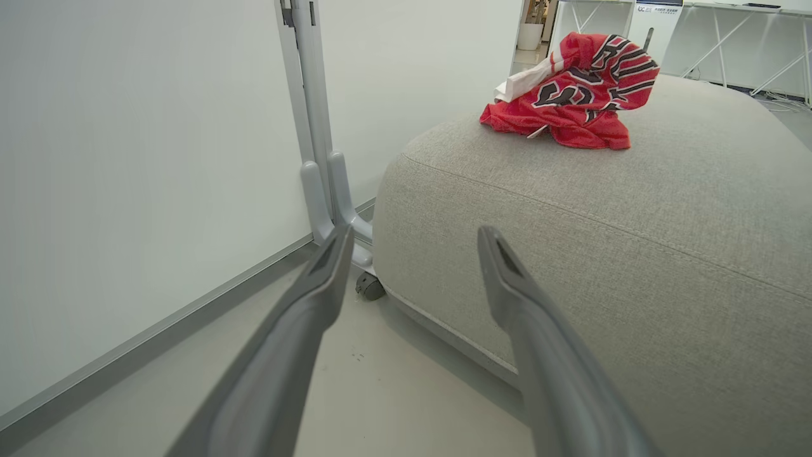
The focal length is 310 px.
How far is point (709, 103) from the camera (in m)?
0.521
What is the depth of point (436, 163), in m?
0.386
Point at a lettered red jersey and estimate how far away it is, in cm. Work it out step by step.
Position in the image: (571, 94)
Edge pixels: (559, 143), (582, 34)
Apparent size = √((582 − 559)² + (143 − 34)²) = 111 px
Real size ≈ 11.6 cm
Distance = focal length × real size / apparent size = 310 × 11.6 / 111 = 32.4 cm
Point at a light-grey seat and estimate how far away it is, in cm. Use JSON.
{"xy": [602, 241], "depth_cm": 27.9}
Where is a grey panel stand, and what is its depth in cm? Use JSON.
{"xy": [316, 127], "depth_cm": 59.9}
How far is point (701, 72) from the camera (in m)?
2.774
